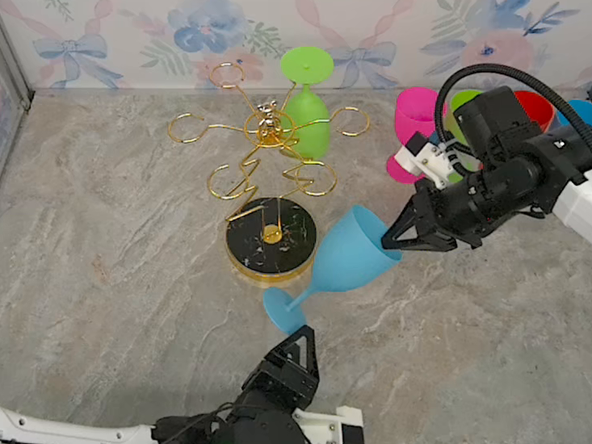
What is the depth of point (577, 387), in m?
0.869
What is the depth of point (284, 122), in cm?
79.0
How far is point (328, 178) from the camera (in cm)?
110.3
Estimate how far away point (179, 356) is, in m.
0.896
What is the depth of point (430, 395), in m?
0.862
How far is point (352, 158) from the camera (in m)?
1.134
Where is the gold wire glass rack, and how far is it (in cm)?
(270, 233), 99.9 cm
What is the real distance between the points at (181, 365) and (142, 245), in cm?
21.9
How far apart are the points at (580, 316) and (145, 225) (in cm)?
71.7
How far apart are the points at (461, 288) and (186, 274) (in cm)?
44.4
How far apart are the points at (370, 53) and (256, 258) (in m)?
0.488
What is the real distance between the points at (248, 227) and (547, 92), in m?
0.557
